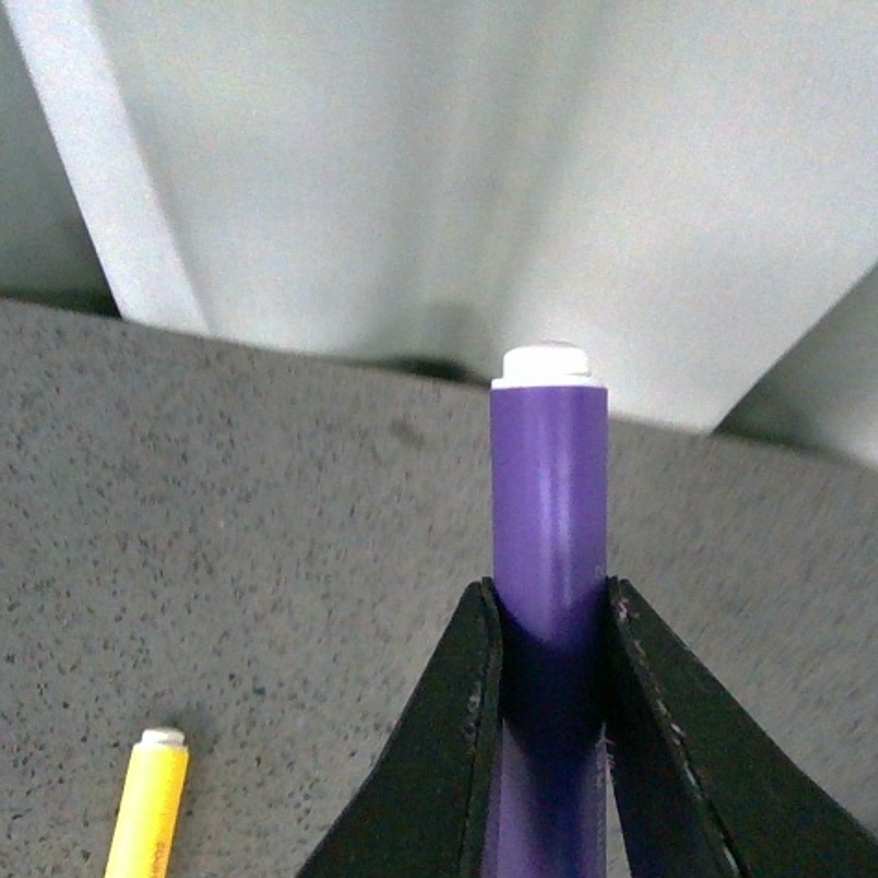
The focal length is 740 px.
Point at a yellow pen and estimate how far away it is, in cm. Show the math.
Position in the image: (143, 840)
Edges: (120, 803), (176, 815)
Size in the image = sqrt((176 - 120)^2 + (815 - 803)^2) = 57 px
True size ≈ 1.5 cm
Depth = focal length * true size / size in the image = 740 * 1.5 / 57 = 19.5 cm
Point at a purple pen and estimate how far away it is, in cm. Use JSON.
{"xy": [549, 407], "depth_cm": 8.9}
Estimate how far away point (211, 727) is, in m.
0.225
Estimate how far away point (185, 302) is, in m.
0.268
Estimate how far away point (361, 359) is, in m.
0.304
